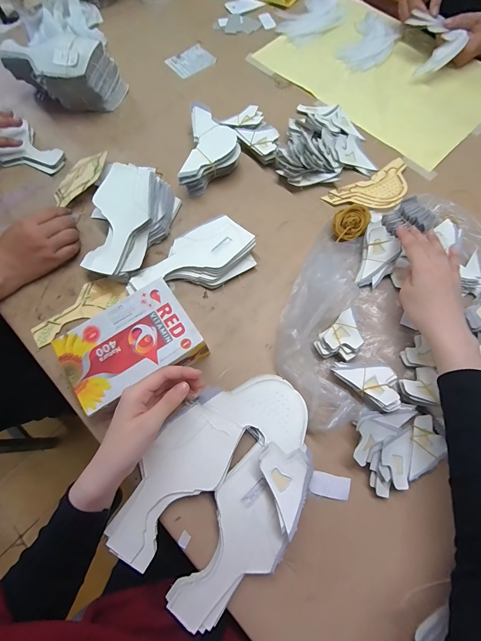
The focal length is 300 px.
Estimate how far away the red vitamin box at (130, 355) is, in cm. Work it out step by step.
Edge pixels: (66, 377), (187, 314)
Physical size ≈ 18.0 cm
Size in pixels = sqrt((187 - 66)^2 + (377 - 314)^2) = 136 px
Depth = focal length * physical size / size in pixels = 300 * 18.0 / 136 = 39.7 cm
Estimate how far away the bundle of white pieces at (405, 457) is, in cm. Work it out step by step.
Edge pixels: (356, 462), (431, 417)
Physical size ≈ 10.8 cm
Size in pixels = sqrt((431 - 356)^2 + (462 - 417)^2) = 87 px
Depth = focal length * physical size / size in pixels = 300 * 10.8 / 87 = 37.2 cm
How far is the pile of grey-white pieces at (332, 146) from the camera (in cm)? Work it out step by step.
Edge pixels: (275, 167), (376, 167)
Physical size ≈ 17.5 cm
Size in pixels = 376 - 275 = 101 px
Depth = focal length * physical size / size in pixels = 300 * 17.5 / 101 = 52.0 cm
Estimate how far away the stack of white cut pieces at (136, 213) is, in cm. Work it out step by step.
Edge pixels: (142, 166), (121, 278)
Physical size ≈ 17.7 cm
Size in pixels = sqrt((142 - 121)^2 + (278 - 166)^2) = 114 px
Depth = focal length * physical size / size in pixels = 300 * 17.7 / 114 = 46.6 cm
